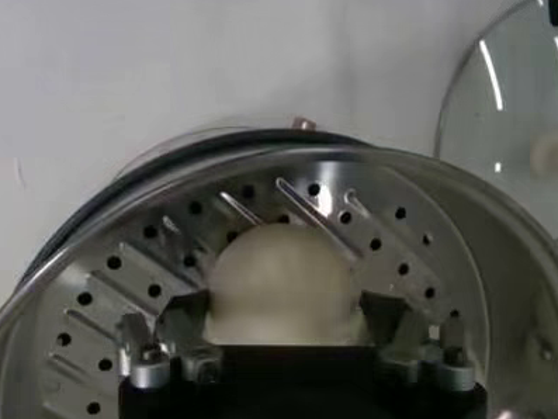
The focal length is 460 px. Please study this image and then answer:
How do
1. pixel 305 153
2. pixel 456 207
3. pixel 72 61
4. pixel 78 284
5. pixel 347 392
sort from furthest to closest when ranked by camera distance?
pixel 72 61 > pixel 456 207 > pixel 78 284 > pixel 305 153 > pixel 347 392

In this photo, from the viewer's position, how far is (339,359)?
0.160 metres

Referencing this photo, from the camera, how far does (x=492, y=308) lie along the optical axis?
0.277m

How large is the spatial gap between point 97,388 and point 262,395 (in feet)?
0.433

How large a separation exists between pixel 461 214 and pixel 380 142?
0.534ft

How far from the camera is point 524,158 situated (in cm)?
44.6

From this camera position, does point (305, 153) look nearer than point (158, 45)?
Yes

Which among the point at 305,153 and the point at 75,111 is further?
the point at 75,111

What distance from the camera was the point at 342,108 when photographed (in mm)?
389

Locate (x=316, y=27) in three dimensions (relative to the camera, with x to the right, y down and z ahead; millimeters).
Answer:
(31, -148, 369)

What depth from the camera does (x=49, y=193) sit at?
342mm

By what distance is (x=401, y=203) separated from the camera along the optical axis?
256mm

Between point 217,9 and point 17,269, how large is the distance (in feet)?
0.826

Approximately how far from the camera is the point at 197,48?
34.8 cm

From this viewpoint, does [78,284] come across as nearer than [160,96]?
Yes

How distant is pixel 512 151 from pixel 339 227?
27.2 cm

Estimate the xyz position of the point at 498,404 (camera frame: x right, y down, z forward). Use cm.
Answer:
(13.6, 12.1, 29.3)

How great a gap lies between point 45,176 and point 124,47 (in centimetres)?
11.3

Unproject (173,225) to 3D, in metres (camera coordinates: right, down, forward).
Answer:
(-0.052, 0.008, 0.226)

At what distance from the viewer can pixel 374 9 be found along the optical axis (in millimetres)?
379

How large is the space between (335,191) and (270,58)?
0.166m

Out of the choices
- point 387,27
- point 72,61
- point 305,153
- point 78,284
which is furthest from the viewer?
point 387,27

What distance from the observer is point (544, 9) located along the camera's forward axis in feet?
1.371
